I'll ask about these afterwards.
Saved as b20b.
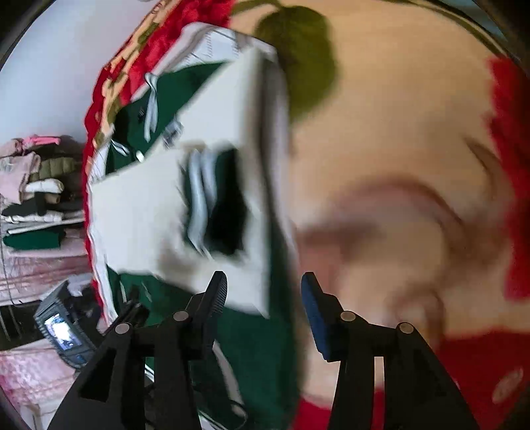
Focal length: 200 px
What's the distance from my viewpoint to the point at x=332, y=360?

roughly 6.3cm

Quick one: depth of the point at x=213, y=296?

roughly 9.3cm

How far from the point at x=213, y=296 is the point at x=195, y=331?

roughly 2.5cm

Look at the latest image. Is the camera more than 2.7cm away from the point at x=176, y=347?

yes

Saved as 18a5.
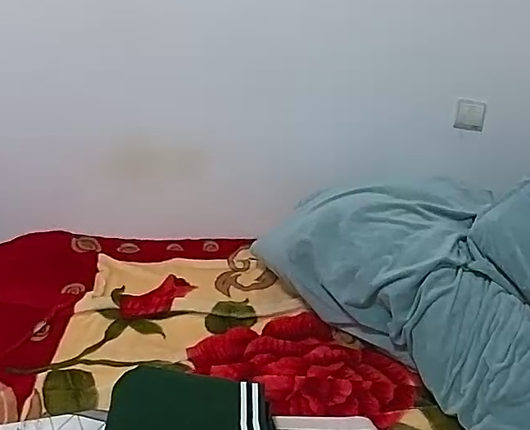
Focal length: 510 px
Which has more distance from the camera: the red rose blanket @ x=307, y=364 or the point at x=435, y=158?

the point at x=435, y=158

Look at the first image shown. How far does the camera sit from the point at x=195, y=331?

roughly 6.9cm

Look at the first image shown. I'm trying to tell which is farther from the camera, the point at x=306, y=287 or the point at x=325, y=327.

the point at x=306, y=287

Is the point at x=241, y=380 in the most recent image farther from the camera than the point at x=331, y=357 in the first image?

yes

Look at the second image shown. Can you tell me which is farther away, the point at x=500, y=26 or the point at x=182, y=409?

the point at x=500, y=26

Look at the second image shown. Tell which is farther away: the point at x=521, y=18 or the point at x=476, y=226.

the point at x=521, y=18

